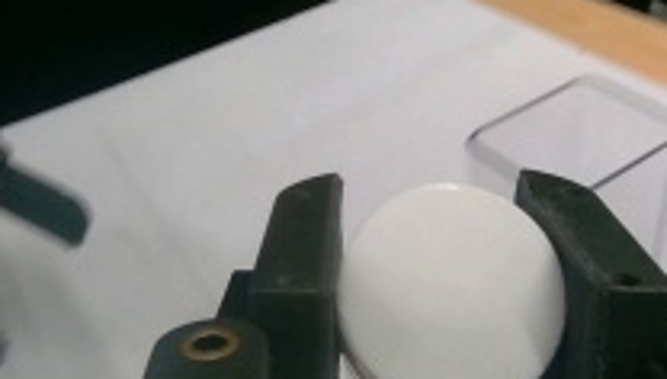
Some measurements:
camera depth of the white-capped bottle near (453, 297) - 8.1 cm.
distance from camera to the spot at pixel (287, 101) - 47.8 cm.
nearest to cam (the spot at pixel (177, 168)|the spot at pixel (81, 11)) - The spot at pixel (177, 168).
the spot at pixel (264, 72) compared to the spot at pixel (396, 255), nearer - The spot at pixel (396, 255).
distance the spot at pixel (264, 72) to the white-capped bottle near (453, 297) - 44.4 cm.
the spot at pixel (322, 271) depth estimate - 7.7 cm.
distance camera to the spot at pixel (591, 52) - 48.1 cm.
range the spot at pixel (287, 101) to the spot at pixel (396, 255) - 40.1 cm.
